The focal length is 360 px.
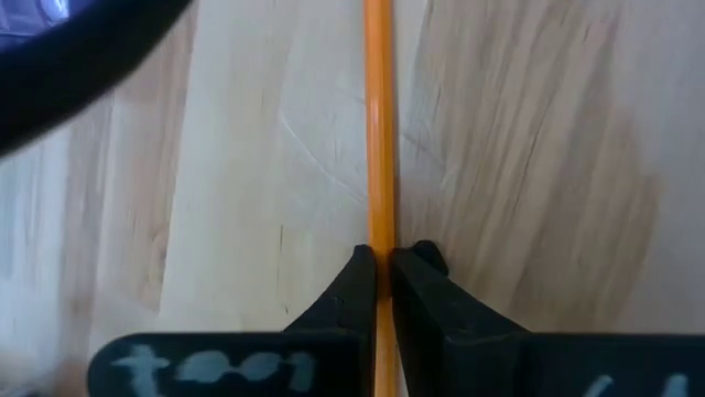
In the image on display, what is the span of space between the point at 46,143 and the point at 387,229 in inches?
6.17

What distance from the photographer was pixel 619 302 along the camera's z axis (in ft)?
0.257

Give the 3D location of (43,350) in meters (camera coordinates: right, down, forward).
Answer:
(-0.148, 0.070, 0.168)

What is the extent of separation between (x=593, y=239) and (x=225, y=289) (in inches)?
4.27

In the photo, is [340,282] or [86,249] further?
[86,249]

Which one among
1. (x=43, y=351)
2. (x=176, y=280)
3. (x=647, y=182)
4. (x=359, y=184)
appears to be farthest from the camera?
(x=43, y=351)

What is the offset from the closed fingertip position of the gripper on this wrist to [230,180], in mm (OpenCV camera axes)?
(-50, -26, 6)

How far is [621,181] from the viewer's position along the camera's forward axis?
0.076 meters

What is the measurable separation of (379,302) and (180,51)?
0.343 ft

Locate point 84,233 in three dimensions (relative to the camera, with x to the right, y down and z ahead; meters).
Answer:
(-0.114, 0.013, 0.148)

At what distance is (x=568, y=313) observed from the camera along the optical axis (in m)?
0.082

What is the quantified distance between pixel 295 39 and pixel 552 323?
0.101 m

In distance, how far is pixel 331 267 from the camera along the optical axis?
10.5 centimetres

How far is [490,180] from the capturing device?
0.282 feet

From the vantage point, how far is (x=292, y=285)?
111 millimetres

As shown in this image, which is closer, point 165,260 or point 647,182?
point 647,182

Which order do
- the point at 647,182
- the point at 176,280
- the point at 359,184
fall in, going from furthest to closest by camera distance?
1. the point at 176,280
2. the point at 359,184
3. the point at 647,182

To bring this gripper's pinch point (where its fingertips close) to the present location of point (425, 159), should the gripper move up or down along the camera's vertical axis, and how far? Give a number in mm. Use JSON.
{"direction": "up", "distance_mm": 30}

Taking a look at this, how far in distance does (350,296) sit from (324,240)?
1.33 inches

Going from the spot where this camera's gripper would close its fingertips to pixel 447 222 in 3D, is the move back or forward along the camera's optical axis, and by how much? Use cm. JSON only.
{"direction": "back", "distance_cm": 1.9}

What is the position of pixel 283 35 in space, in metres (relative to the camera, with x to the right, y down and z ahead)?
(-0.021, -0.049, 0.104)

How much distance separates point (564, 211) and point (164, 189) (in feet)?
0.412

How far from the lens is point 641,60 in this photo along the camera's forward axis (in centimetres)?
7.3

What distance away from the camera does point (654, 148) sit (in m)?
0.073

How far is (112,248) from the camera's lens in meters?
0.142

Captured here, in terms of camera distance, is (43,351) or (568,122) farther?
(43,351)

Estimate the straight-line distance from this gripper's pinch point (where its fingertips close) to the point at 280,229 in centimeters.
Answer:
3.5
